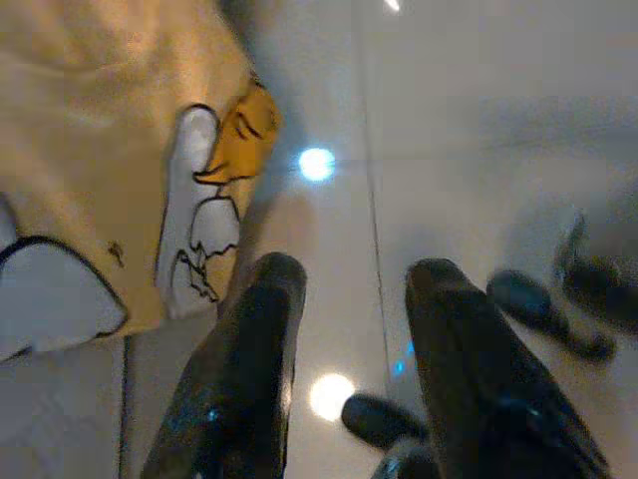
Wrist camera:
**Could you estimate how far the surface at (138, 239) is from the camera? Tell me briefly.**
Approximately 375mm.

**Distance from the surface at (17, 41) to the surface at (196, 84)? Tell me briefly.**
Looks like 162mm.

**Is the surface at (100, 34) at a shallower depth than the surface at (49, 192)?**
No

**Of the two, the surface at (380, 320) and the surface at (55, 389), which is closest to the camera? Tell me briefly.**
Looks like the surface at (55, 389).

**distance from camera to the surface at (196, 84)? Tell me briefly.**
413mm, roughly.

**please estimate depth for the surface at (17, 41)
Answer in a sentence.**
The depth is 272mm.

